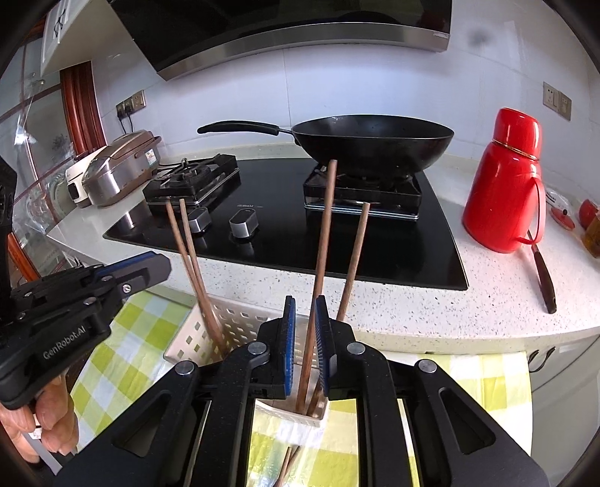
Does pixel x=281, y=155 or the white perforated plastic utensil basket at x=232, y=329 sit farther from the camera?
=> Pixel x=281, y=155 is farther.
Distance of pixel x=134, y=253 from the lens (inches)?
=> It's about 15.1 inches away.
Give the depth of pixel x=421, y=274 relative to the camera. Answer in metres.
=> Depth: 0.279 metres.
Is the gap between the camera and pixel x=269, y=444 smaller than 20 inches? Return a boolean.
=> True
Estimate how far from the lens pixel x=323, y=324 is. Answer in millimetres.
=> 98 millimetres or so.
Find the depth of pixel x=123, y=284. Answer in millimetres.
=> It's about 102 millimetres away.
